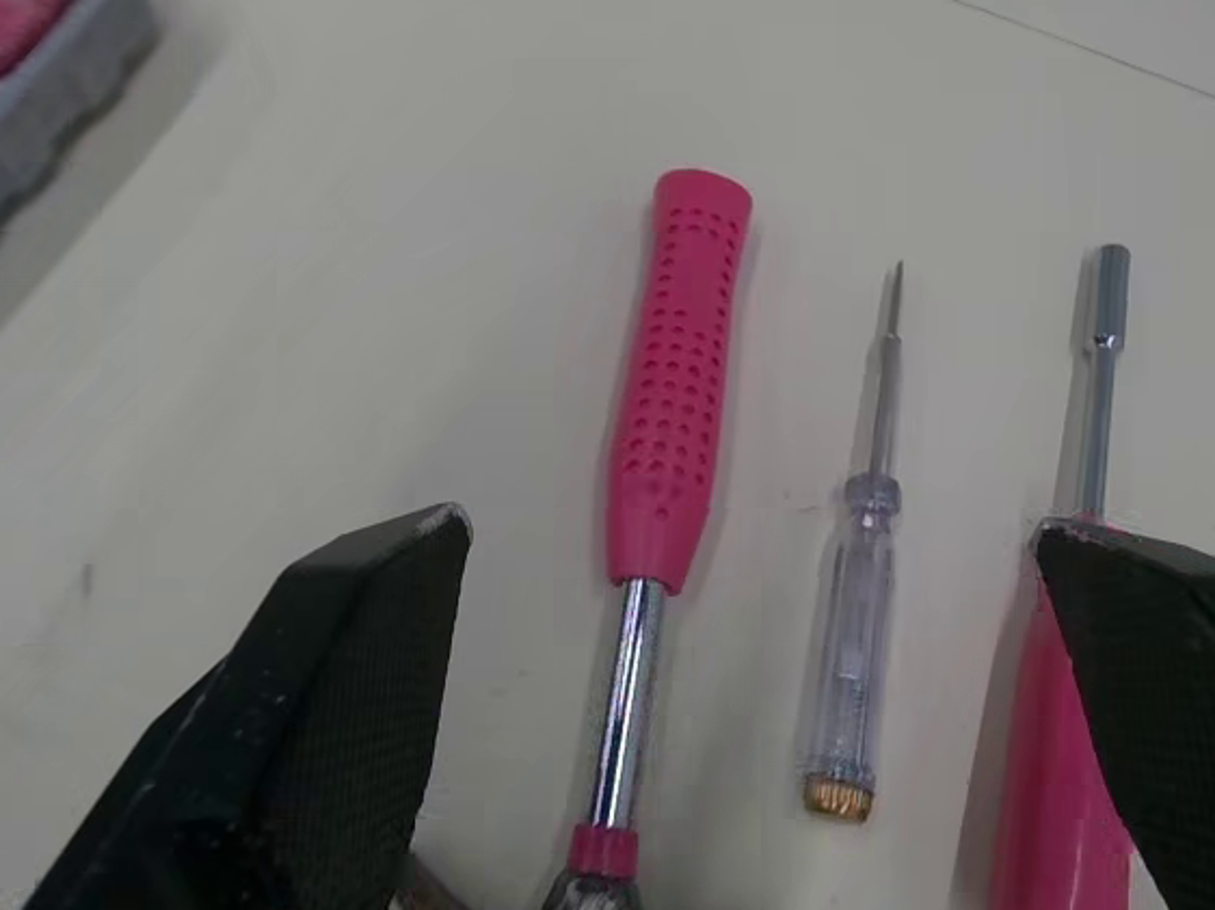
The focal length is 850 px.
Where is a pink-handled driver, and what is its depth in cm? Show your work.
Pixel: (675, 381)
Edges: (607, 517), (702, 531)
Size in pixels = √((702 - 607)² + (531 - 517)²) = 96 px
Actual size ≈ 1.9 cm
Depth = focal length × actual size / size in pixels = 850 × 1.9 / 96 = 16.8 cm
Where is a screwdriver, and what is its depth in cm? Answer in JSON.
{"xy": [837, 785], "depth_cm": 16.1}
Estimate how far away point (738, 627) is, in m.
0.173
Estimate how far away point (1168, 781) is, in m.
0.075
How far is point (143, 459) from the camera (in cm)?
16.4
